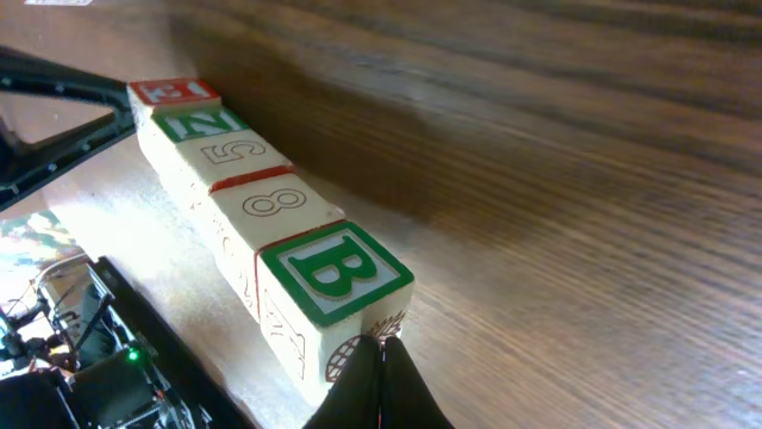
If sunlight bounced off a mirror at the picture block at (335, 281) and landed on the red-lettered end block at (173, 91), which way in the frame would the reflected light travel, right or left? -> left
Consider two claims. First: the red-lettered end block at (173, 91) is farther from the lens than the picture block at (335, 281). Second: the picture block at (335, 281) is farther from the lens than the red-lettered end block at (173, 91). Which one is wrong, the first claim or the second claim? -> the second claim
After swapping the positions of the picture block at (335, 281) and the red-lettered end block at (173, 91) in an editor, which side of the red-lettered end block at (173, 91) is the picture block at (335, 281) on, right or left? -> left
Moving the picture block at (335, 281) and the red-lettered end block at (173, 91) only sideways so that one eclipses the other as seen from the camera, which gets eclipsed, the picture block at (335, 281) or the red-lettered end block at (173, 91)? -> the red-lettered end block
